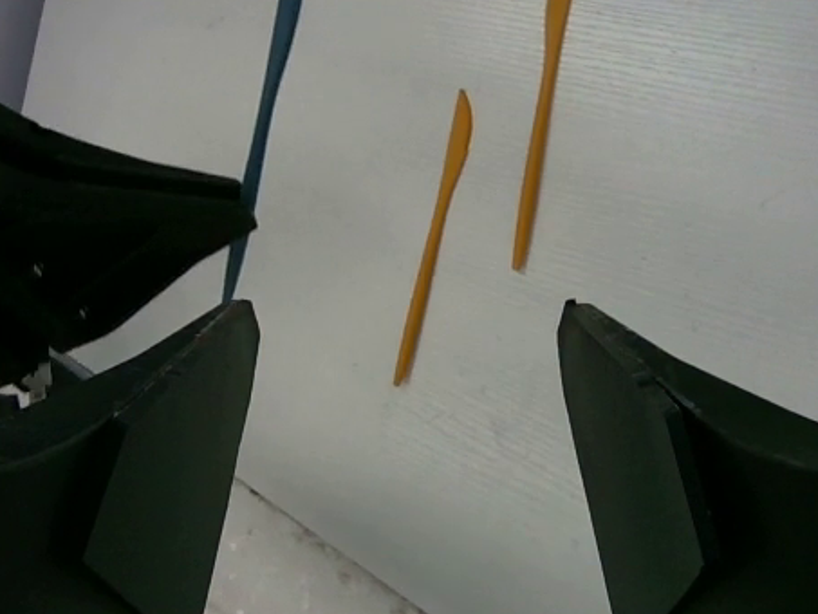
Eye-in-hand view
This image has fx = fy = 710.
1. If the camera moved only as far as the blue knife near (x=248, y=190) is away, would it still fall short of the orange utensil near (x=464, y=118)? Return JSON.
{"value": "yes"}
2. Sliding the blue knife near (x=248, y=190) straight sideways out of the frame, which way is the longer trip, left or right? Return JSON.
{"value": "right"}
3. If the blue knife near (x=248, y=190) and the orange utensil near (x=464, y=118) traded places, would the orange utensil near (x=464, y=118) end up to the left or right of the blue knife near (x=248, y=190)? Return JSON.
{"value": "left"}
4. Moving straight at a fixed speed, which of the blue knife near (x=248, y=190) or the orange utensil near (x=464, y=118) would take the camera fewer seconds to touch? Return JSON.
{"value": "the blue knife"}
